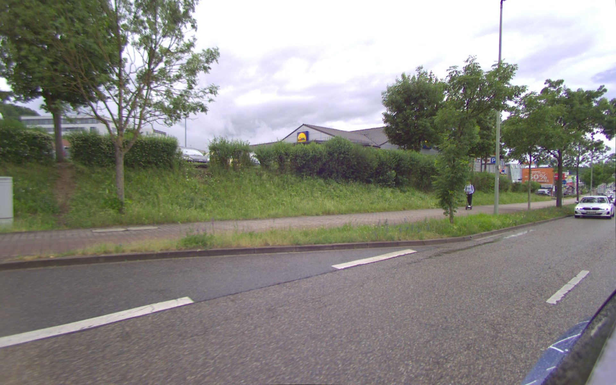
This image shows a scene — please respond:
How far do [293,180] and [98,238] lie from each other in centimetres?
1213

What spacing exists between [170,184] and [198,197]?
4.96 feet

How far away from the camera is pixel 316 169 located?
67.3ft

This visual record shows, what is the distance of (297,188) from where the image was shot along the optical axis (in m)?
18.2

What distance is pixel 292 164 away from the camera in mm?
19792

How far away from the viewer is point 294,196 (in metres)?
17.3

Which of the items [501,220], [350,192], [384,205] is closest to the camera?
[501,220]

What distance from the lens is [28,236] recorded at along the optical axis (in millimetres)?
7380

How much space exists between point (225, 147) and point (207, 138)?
100 centimetres

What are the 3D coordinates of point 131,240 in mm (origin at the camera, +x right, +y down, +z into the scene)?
(-3697, 1071, 6811)

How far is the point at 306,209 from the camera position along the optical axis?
14.9m

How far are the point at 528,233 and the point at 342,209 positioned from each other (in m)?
7.86

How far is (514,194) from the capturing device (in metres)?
43.6

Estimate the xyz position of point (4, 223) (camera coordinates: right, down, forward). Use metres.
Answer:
(-7.77, 0.86, 8.27)

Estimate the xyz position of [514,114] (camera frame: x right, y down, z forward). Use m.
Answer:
(12.34, -4.21, 18.65)

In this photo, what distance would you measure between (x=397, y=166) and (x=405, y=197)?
4479 millimetres

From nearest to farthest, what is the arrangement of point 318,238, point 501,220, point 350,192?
point 318,238
point 501,220
point 350,192

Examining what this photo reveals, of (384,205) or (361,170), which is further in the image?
(361,170)

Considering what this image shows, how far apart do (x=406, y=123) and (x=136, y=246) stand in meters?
30.2

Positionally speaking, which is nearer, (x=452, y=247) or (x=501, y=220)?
(x=452, y=247)

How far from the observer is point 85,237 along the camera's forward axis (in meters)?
7.63

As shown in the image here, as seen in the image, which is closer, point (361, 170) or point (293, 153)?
point (293, 153)

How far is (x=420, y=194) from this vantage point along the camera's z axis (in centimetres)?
2519
